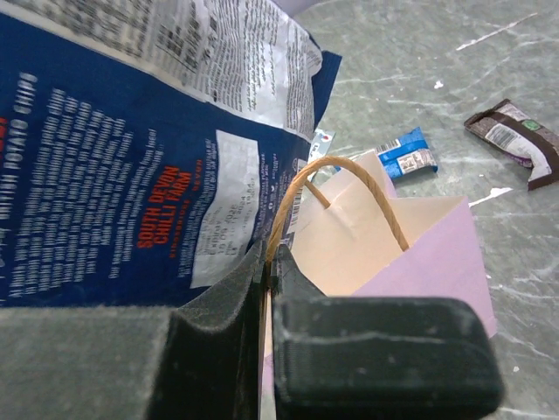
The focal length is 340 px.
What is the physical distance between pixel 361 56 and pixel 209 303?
55.5 centimetres

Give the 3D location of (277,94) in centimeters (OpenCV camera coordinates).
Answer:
(-0.4, -5.2, 15.7)

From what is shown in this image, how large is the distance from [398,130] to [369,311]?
0.461m

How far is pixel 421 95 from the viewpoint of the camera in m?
0.471

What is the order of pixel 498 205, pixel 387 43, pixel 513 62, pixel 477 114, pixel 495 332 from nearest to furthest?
1. pixel 495 332
2. pixel 498 205
3. pixel 477 114
4. pixel 513 62
5. pixel 387 43

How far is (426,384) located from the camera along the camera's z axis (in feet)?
0.107

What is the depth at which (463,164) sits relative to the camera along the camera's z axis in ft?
1.328

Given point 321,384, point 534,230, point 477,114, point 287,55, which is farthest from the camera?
point 477,114

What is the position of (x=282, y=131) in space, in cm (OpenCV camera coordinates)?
(-0.2, -3.5, 16.0)

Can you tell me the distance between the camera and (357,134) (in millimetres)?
485

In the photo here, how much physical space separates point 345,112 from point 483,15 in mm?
239

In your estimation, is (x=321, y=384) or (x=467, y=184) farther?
(x=467, y=184)

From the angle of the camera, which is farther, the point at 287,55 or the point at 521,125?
the point at 521,125

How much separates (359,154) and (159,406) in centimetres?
46.0

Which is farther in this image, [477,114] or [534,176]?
[477,114]

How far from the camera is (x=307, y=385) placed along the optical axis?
0.032 m

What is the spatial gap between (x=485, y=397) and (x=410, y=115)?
0.478 m

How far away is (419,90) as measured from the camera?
47.5cm

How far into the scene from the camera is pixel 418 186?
1.360 feet

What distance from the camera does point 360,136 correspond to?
0.482 meters

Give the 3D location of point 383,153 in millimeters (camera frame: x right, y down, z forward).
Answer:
(121, -67, 430)

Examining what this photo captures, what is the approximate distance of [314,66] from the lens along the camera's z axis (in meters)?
0.187

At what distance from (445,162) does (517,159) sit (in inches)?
2.92
